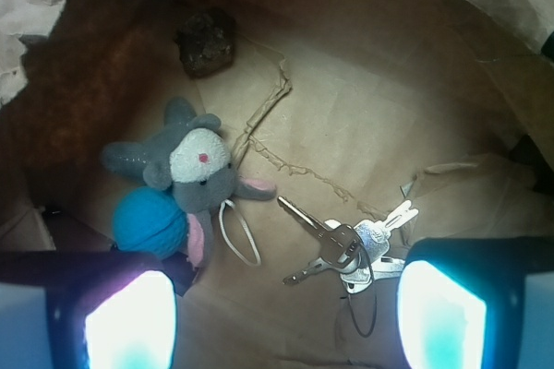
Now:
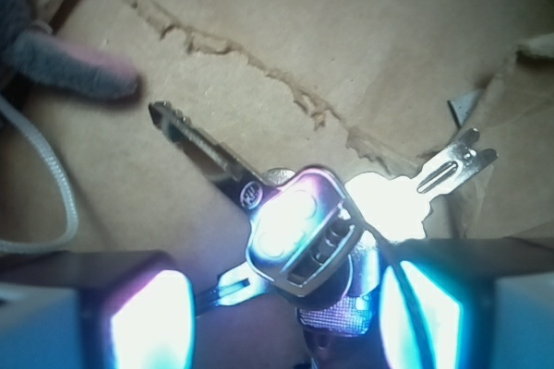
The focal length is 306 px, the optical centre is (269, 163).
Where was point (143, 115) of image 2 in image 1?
[274, 202]
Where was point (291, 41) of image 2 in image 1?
[331, 167]
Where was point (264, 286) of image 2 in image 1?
[327, 266]
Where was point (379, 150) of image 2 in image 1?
[370, 210]
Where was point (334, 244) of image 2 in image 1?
[353, 250]
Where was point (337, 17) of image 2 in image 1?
[350, 154]
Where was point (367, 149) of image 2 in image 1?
[365, 210]
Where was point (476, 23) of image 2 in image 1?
[413, 150]
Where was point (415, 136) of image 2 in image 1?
[385, 202]
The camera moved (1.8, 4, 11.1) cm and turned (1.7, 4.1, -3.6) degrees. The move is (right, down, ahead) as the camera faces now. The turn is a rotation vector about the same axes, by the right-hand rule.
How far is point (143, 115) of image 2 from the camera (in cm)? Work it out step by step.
In image 1: (274, 202)
Lens distortion: small
Corrected for the turn = (274, 202) rotated by (-1.7, -4.1, 3.6) degrees = (249, 211)
Disparity in x = 249 − 143 = 106 px
Pixels from centre = 249 − 269 = -20 px
Depth = (focal length × move right − pixels from centre × move ahead) / disparity = (306 × 1.8 − (-20) × 11.1) / 106 = (550.8 − (-222)) / 106 = 772.8 / 106 = 7.3 cm
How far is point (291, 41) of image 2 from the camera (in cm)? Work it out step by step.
In image 1: (331, 167)
Lens distortion: small
Corrected for the turn = (331, 167) rotated by (-1.7, -4.1, 3.6) degrees = (308, 179)
Disparity in y = 179 − 41 = 138 px
Pixels from centre = 179 − 163 = 16 px
Depth = (focal length × move down − pixels from centre × move ahead) / disparity = (306 × 4 − 16 × 11.1) / 138 = (1224 − 177.6) / 138 = 1046.4 / 138 = 7.6 cm
